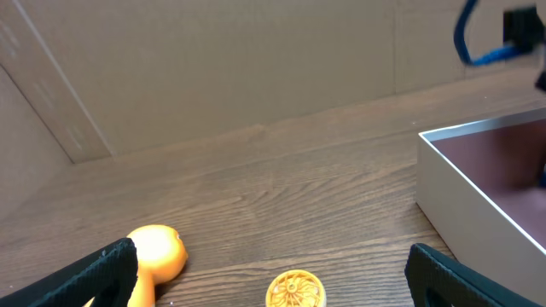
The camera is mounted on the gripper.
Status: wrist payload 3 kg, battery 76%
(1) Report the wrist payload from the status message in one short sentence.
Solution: The wrist payload is 3 kg.
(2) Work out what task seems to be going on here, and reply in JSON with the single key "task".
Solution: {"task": "picking up small objects from a wooden table, possibly to put them in a box"}
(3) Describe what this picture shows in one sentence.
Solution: A wooden table holds a yellow-orange object with a rounded top, a small round yellow item and part of an open box with a pale outside, with dark gripper fingers at the bottom edge and a blurry blue and black object at the upper right.
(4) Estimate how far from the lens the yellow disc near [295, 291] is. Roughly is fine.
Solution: 0.24 meters
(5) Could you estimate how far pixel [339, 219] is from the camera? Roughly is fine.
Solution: 0.33 meters
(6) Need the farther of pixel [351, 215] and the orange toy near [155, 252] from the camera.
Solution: pixel [351, 215]
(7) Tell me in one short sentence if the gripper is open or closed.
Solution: The gripper is open.
